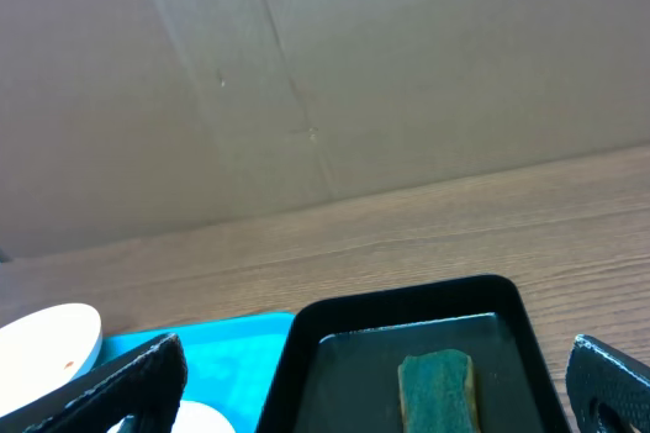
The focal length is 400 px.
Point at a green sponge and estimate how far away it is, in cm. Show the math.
Location: (436, 373)
Opposite edges: (400, 397), (472, 390)
Apparent size = √((472 − 400)² + (397 − 390)²) = 72 px
Real size ≈ 4.9 cm
Depth = focal length × real size ÷ apparent size = 400 × 4.9 ÷ 72 = 27.2 cm
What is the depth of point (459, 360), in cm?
28.1
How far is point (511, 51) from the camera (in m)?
0.52
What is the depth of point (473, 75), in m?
0.55
